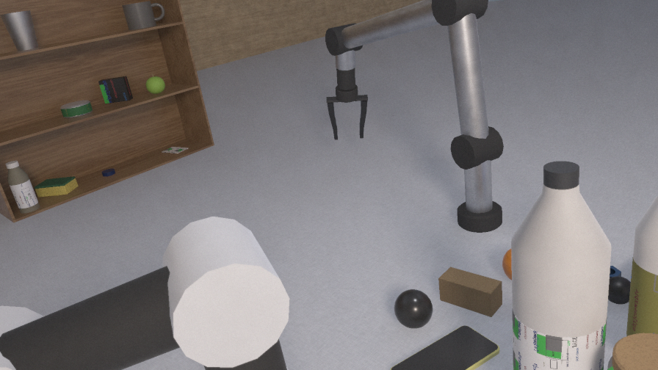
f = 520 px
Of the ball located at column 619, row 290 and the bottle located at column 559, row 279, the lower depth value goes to the bottle.
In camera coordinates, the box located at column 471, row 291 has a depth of 0.778 m.
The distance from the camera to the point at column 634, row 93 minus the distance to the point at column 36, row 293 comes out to 0.642 m.
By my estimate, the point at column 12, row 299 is 1.034 m from the camera.
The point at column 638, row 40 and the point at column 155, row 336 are 2.720 m apart.
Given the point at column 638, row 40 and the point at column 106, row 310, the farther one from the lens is the point at column 638, row 40.
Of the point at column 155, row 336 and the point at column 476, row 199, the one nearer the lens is the point at column 155, row 336.
